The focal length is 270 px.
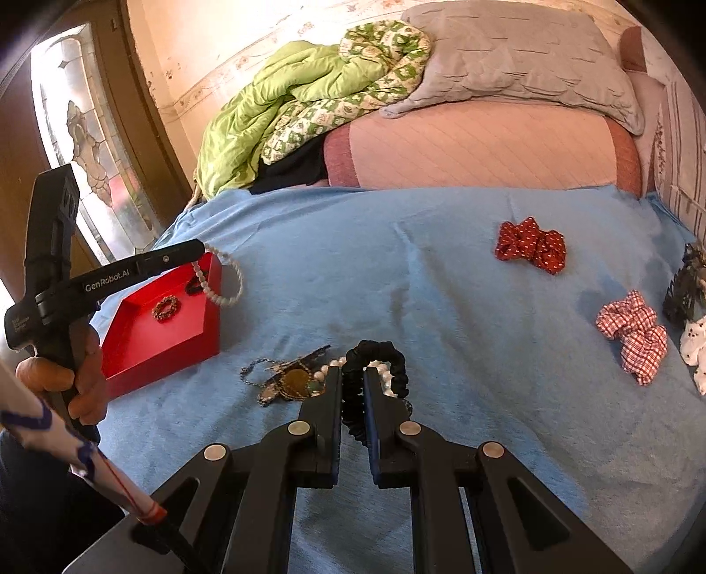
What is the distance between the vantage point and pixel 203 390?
0.25 m

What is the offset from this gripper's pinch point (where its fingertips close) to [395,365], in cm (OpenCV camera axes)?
(2.3, -0.5, 0.7)

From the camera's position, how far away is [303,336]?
0.28m

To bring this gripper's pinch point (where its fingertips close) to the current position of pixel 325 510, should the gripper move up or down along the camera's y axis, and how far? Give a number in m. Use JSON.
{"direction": "down", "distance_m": 0.099}

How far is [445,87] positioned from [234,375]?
626 mm

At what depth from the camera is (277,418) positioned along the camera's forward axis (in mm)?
207

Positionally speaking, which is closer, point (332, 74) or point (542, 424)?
point (542, 424)

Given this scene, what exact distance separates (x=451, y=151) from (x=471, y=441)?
0.54 m

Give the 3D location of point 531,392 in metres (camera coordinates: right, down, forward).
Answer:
(0.140, 0.067, 0.163)

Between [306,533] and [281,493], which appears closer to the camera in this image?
[281,493]

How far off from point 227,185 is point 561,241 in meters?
0.82

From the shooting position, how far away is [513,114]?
14.96 inches

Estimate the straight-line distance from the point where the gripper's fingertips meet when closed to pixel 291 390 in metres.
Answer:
0.11

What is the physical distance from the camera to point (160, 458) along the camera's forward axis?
7.49 inches

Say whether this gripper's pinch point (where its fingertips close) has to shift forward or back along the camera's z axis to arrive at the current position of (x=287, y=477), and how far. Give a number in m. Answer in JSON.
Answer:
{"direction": "back", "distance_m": 0.069}

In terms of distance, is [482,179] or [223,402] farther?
[482,179]

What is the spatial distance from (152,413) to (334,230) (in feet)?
1.26

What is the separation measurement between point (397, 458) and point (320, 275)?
0.30 m

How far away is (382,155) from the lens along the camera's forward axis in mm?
540

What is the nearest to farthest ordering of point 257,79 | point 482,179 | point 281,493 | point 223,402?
point 281,493 < point 223,402 < point 482,179 < point 257,79

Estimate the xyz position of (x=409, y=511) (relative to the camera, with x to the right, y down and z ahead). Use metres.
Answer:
(0.038, 0.129, 0.130)

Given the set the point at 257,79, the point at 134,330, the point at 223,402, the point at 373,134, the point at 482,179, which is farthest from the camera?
the point at 257,79

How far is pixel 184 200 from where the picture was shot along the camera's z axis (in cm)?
109.3

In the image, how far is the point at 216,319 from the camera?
32.9 centimetres

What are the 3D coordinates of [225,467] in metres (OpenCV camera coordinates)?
(-0.035, 0.046, 0.061)

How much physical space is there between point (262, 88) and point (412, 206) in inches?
22.04

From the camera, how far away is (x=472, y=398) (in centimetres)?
17.8
